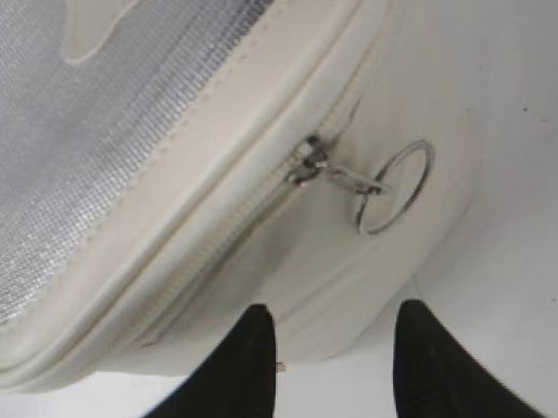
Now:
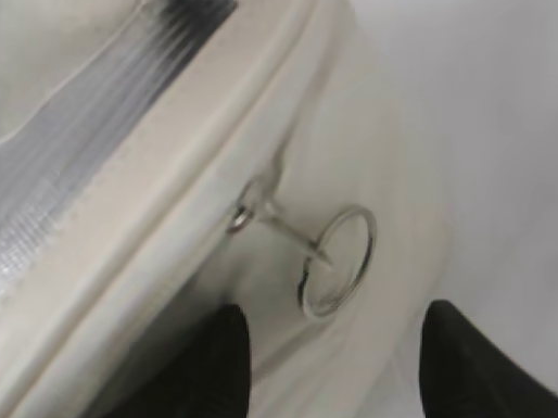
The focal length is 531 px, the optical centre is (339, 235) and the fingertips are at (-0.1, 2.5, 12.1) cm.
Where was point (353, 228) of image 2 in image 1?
[413, 160]
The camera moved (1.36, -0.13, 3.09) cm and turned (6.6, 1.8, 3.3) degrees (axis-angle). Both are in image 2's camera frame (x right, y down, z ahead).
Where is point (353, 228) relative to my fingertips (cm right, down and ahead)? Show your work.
Same point in image 1: (413, 160)
Lens distortion: small
Corrected for the turn = (413, 160) rotated by (-6.6, -1.8, -3.3) degrees = (393, 218)
Disparity in x = 393 − 353 = 40 px
Pixels from centre = 393 − 339 = 54 px
Depth = (focal length × move right − pixels from centre × move ahead) ÷ disparity = (531 × 1.36 − 54 × 3.09) ÷ 40 = (722.16 − 166.86) ÷ 40 = 555.3 ÷ 40 = 13.9 cm
Right of the camera = (x − centre x) × depth ÷ focal length = (353 − 339) × 13.9 ÷ 531 = 0.4 cm
Down from the camera = (y − centre y) × depth ÷ focal length = (228 − 235) × 13.9 ÷ 531 = -0.2 cm
Offset = (right, down, depth) − fingertips = (0.4, -0.2, 13.9) − (-0.1, 2.5, 12.1) = (0.5, -2.7, 1.8) cm
Would closing now pinch that exact spot? no
